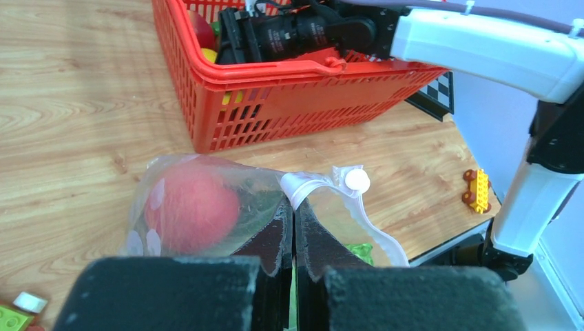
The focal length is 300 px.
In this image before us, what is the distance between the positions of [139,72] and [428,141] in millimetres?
622

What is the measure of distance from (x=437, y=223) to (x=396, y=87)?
313mm

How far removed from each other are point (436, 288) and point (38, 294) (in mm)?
446

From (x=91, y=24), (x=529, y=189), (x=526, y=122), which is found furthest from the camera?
(x=526, y=122)

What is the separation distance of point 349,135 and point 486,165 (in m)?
0.453

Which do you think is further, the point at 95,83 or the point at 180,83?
the point at 95,83

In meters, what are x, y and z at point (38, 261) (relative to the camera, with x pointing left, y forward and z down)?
(0.301, 0.342, 0.108)

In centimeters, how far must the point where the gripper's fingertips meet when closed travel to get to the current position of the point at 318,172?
40.0

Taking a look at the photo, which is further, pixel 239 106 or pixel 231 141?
pixel 231 141

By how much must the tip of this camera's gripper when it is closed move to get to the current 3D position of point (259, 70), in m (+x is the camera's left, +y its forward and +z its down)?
(0.034, 0.128, -0.109)

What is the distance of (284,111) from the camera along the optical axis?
0.405 m

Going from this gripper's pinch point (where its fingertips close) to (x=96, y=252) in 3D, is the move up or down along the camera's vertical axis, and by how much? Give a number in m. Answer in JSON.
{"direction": "down", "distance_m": 0.088}

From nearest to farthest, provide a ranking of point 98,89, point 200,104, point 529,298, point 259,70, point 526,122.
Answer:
point 259,70 → point 200,104 → point 98,89 → point 529,298 → point 526,122

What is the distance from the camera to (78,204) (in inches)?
14.94

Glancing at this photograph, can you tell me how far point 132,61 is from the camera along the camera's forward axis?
487 millimetres

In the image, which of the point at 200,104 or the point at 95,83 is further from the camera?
the point at 95,83

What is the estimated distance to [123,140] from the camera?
433mm

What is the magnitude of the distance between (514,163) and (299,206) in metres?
0.828

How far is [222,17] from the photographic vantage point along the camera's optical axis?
14.69 inches

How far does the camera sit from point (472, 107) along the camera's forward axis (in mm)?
799

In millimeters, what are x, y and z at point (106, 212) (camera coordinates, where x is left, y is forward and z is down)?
(252, 389, 57)

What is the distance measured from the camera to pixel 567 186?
1.155 ft

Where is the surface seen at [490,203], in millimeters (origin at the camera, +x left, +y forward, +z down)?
(-467, 713, 85)

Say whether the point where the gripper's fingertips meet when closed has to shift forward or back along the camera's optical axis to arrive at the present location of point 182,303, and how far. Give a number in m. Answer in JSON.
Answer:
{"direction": "back", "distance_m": 0.118}

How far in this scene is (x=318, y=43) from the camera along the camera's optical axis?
38.1 cm

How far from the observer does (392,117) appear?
2.269 ft

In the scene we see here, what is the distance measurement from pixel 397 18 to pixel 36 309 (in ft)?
1.618
